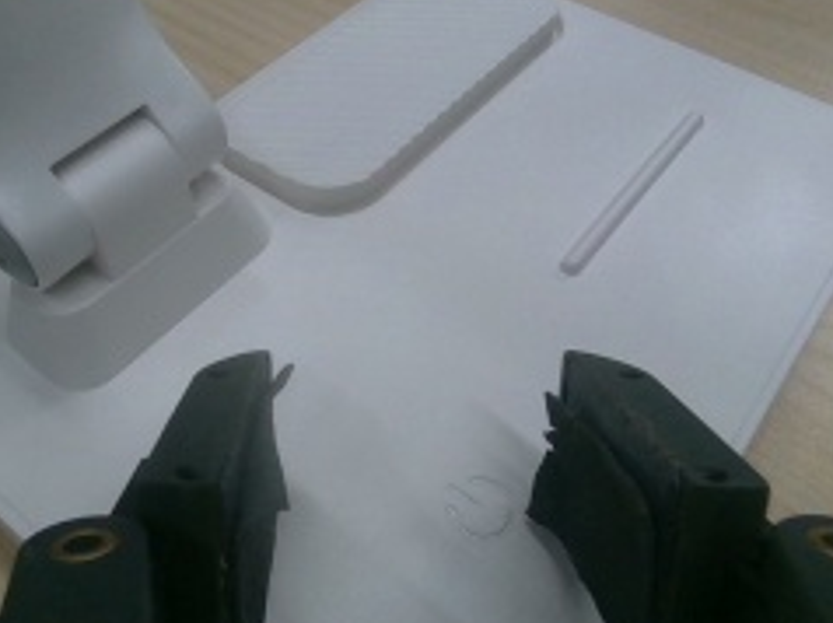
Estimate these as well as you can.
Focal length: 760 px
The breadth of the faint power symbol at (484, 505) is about 1.1 cm.
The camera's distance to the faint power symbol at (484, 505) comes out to 11.0 cm.
